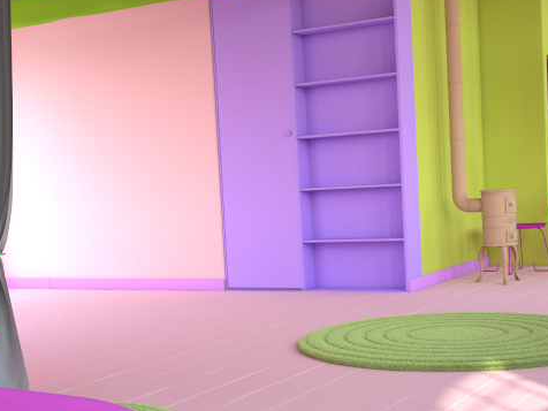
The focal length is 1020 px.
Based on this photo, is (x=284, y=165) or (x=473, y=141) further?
(x=473, y=141)

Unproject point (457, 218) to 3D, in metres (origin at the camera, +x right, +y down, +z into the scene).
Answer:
(1.76, 0.13, 10.01)

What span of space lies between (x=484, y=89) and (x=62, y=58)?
14.3 ft

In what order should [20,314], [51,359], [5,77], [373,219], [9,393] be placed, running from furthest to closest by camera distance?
[373,219], [20,314], [51,359], [5,77], [9,393]

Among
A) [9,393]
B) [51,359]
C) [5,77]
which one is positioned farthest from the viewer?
[51,359]

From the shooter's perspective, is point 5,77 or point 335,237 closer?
point 5,77

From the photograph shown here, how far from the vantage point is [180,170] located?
994 cm

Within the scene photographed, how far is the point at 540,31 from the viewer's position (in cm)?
1044

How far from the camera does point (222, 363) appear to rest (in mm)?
5891

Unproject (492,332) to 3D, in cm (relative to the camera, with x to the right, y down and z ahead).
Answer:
(131, 77, 625)

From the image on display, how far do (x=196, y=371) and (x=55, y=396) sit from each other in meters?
2.75

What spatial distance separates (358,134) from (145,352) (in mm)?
3512

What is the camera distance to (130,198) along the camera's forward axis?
10242 millimetres

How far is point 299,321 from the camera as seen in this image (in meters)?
7.43

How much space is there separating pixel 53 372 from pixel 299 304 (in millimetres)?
2998

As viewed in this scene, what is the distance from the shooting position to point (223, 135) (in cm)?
965

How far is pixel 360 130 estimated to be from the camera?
30.4 ft

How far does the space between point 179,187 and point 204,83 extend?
1.03 m

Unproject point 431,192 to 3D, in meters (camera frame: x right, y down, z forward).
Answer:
(1.41, -0.11, 9.40)

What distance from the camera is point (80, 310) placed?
8769 mm

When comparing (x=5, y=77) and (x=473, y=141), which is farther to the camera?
(x=473, y=141)

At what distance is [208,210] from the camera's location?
9800 mm

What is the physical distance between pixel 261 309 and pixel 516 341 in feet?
9.09
